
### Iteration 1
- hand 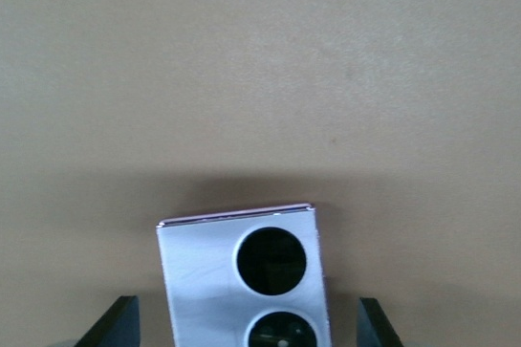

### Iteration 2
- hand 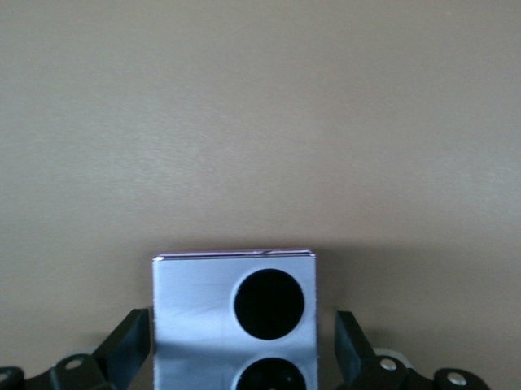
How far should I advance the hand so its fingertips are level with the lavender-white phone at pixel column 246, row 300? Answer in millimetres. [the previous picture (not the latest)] 6 millimeters
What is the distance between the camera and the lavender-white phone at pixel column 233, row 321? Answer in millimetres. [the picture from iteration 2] 131 millimeters
